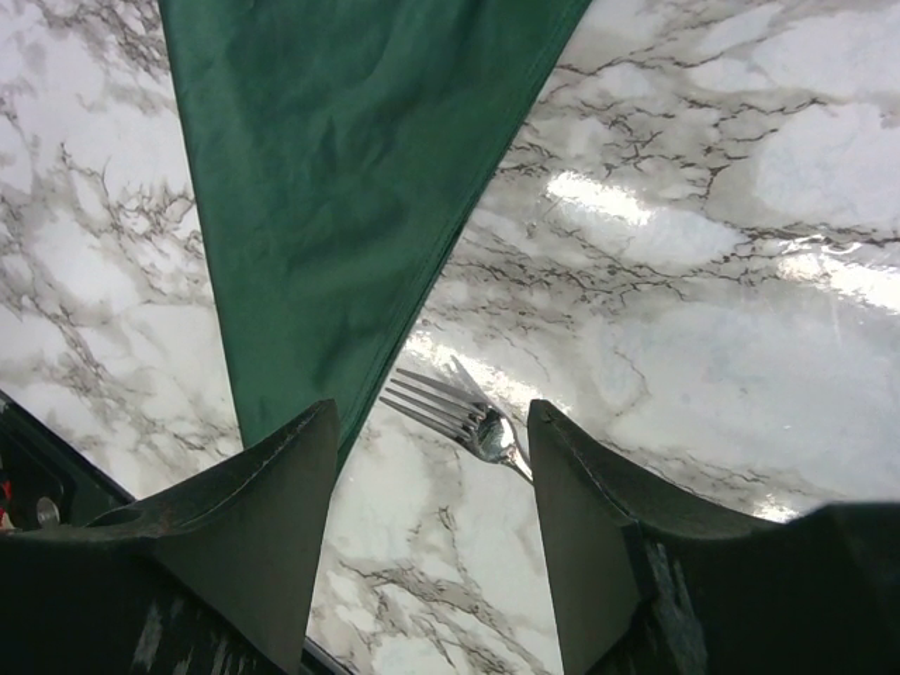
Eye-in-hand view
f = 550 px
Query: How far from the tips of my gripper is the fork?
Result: Roughly 5.1 in.
